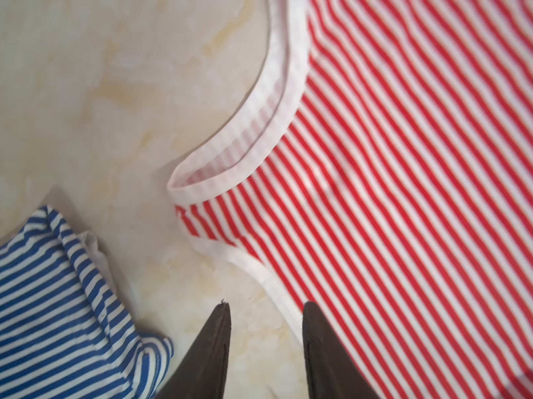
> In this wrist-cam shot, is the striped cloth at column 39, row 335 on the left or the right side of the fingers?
Left, I think.
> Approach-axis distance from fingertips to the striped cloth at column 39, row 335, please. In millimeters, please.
Roughly 54 millimeters.
